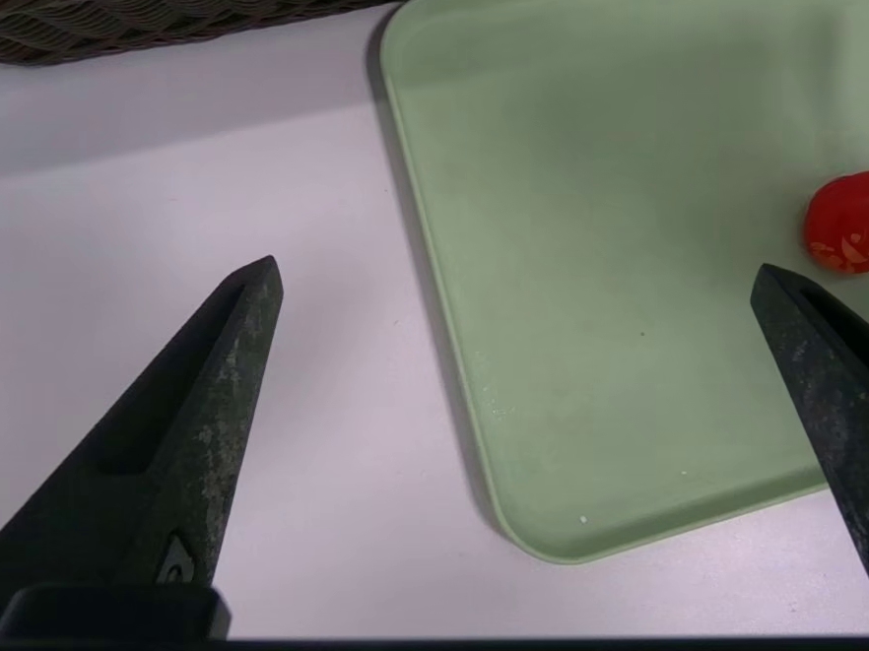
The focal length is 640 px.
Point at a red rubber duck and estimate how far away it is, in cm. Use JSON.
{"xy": [854, 221], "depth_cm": 28.0}
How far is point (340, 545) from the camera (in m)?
0.27
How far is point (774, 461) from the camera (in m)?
0.29
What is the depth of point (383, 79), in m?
0.30
